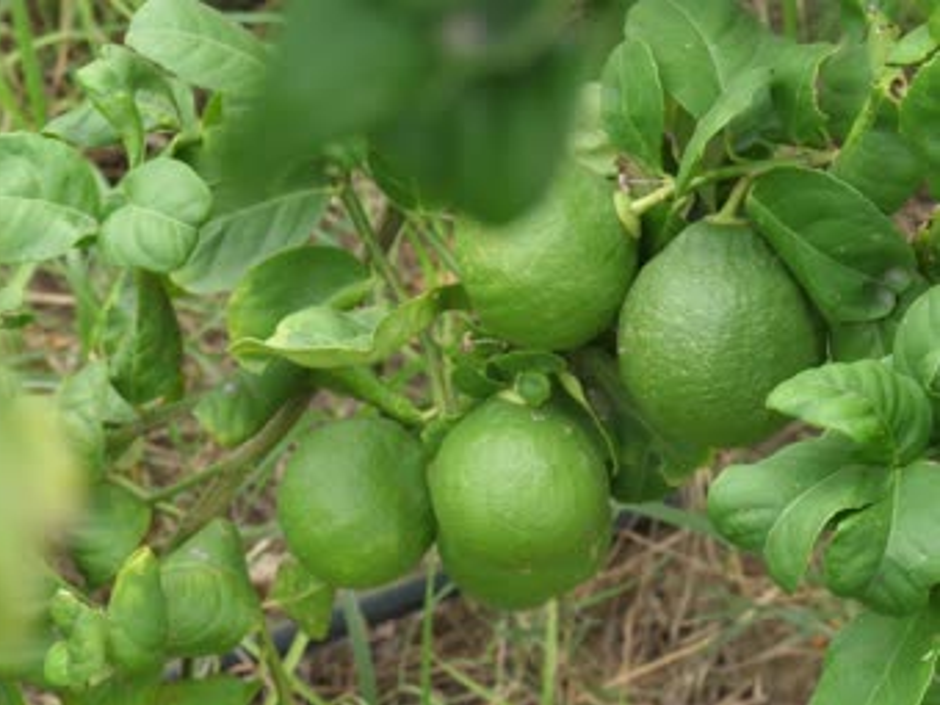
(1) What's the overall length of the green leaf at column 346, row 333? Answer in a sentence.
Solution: That's around 7.0 cm.
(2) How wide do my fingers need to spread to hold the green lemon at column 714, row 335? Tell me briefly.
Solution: Around 6.0 cm across.
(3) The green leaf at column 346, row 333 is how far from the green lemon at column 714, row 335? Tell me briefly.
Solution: Around 12.0 cm.
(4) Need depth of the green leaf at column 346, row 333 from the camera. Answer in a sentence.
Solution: That's 94.7 cm.
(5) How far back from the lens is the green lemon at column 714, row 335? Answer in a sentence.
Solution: The camera is 89.0 cm from the green lemon at column 714, row 335.
